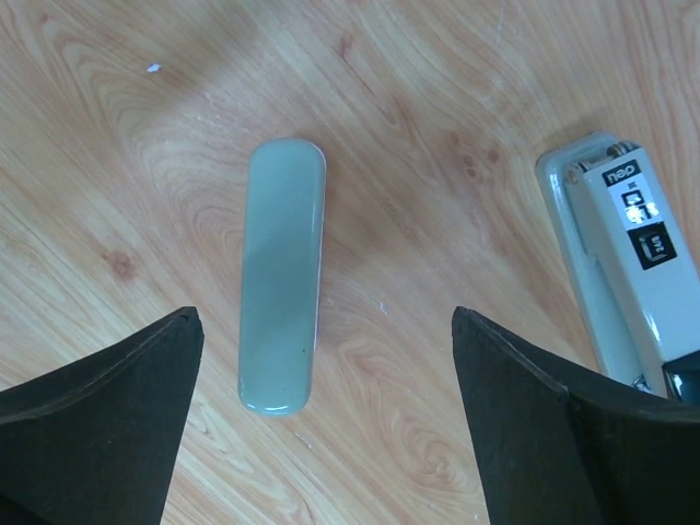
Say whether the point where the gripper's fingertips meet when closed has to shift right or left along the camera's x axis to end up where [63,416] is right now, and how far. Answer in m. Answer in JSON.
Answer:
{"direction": "left", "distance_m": 0.031}

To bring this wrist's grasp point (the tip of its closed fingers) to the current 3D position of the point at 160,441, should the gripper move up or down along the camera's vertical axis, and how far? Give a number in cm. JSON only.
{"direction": "down", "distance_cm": 2.6}

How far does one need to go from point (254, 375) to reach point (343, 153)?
0.100m

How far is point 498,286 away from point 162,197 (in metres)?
0.161

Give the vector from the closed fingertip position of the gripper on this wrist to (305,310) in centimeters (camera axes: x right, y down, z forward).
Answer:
(-0.3, 0.0, 2.3)

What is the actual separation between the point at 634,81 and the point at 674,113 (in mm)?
23

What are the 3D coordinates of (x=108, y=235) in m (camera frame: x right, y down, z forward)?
(-0.112, -0.012, 0.212)

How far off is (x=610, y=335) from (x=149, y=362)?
0.686ft

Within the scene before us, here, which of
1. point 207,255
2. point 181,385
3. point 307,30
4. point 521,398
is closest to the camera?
point 521,398

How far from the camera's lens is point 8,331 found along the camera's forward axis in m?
0.227

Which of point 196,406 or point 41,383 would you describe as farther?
point 196,406

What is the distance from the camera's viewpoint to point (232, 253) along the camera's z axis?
0.712 ft

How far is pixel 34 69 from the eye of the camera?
188mm

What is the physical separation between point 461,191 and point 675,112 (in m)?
0.094

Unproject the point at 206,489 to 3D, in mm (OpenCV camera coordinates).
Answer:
(-82, 129, 262)

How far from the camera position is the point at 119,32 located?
185mm

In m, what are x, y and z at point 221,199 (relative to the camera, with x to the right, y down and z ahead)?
(-0.058, -0.028, 0.209)

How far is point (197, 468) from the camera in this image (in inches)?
10.13

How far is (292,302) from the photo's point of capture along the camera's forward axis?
0.170 metres

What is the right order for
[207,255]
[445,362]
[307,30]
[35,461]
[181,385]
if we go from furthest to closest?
[445,362] → [207,255] → [307,30] → [181,385] → [35,461]

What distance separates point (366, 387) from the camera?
24.3 centimetres

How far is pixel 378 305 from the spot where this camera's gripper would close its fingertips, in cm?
8.4

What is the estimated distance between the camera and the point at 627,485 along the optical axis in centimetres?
6.3

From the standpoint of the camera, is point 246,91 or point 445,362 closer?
point 246,91

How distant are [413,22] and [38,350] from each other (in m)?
0.236

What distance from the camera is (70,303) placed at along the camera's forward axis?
0.731ft

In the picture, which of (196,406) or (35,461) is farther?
(196,406)
